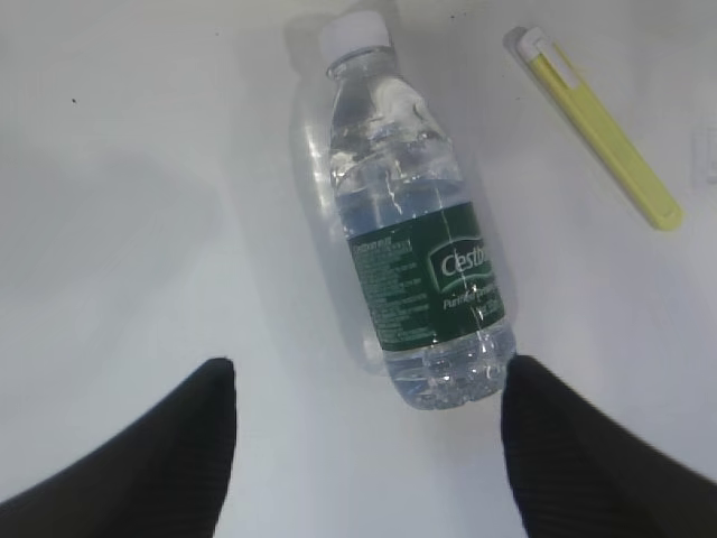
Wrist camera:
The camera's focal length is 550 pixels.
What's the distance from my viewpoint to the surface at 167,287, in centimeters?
27.6 cm.

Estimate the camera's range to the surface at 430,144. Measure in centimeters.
23.5 cm.

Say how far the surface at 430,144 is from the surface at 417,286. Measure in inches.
2.4 in.

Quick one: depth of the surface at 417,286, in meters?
0.229 m.

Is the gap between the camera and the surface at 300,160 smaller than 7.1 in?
No.

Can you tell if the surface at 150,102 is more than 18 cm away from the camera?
Yes.

